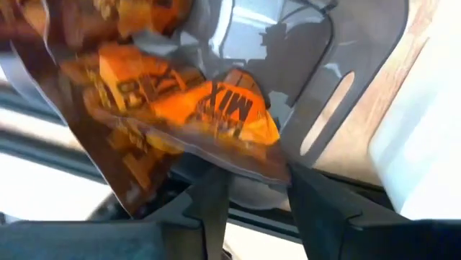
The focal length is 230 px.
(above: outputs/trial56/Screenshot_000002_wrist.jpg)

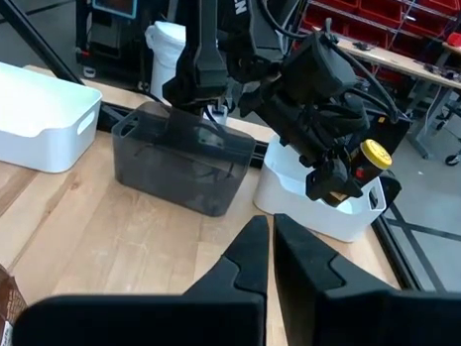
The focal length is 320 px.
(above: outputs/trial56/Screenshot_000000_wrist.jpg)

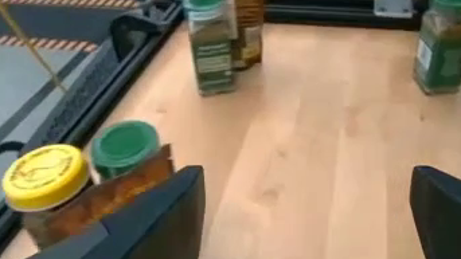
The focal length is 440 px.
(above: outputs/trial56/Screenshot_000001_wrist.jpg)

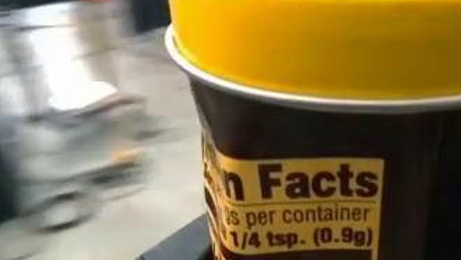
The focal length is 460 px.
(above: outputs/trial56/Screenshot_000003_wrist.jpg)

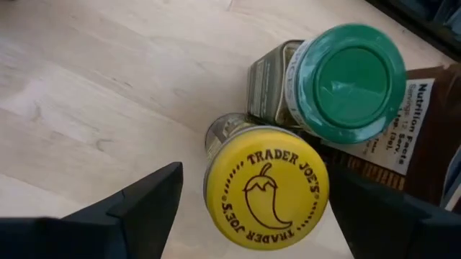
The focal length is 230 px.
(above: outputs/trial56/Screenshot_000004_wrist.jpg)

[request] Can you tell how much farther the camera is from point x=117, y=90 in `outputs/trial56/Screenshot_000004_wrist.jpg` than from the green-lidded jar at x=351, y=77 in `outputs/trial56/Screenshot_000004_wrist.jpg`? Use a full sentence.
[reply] The additional distance from the camera to point x=117, y=90 in `outputs/trial56/Screenshot_000004_wrist.jpg`, beyond the green-lidded jar at x=351, y=77 in `outputs/trial56/Screenshot_000004_wrist.jpg`, is 0.091 metres.
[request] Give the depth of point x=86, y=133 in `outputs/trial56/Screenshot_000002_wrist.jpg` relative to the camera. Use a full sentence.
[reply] Measured from the camera, point x=86, y=133 in `outputs/trial56/Screenshot_000002_wrist.jpg` is 0.086 metres away.
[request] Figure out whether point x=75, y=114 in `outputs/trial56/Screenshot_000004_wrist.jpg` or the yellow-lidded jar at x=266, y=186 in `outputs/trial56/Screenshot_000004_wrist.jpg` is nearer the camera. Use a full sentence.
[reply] In the comparison between the yellow-lidded jar at x=266, y=186 in `outputs/trial56/Screenshot_000004_wrist.jpg` and point x=75, y=114 in `outputs/trial56/Screenshot_000004_wrist.jpg`, the closer to the camera is the yellow-lidded jar at x=266, y=186 in `outputs/trial56/Screenshot_000004_wrist.jpg`.
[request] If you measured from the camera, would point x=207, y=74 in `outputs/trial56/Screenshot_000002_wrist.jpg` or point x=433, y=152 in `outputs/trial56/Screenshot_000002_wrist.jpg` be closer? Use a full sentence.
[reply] Weighing point x=207, y=74 in `outputs/trial56/Screenshot_000002_wrist.jpg` against point x=433, y=152 in `outputs/trial56/Screenshot_000002_wrist.jpg` for camera distance, the nearer is point x=433, y=152 in `outputs/trial56/Screenshot_000002_wrist.jpg`.
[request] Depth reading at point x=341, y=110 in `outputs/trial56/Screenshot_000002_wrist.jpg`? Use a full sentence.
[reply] In camera coordinates, point x=341, y=110 in `outputs/trial56/Screenshot_000002_wrist.jpg` has a depth of 0.126 metres.
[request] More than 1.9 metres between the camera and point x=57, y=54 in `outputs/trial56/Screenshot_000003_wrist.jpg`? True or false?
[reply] True.
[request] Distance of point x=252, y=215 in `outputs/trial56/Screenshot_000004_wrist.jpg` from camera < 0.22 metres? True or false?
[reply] True.
